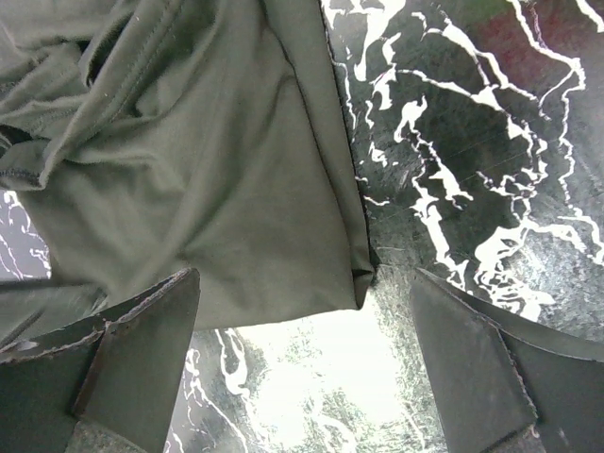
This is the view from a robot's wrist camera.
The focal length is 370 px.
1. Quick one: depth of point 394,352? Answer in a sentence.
It's about 20.7cm away.
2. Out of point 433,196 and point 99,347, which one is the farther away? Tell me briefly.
Looks like point 433,196.
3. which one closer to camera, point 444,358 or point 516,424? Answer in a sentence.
The nearer one is point 516,424.
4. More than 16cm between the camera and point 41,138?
Yes
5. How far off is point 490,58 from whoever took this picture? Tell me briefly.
Roughly 17.0cm.
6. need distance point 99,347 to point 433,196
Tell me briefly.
16.0cm
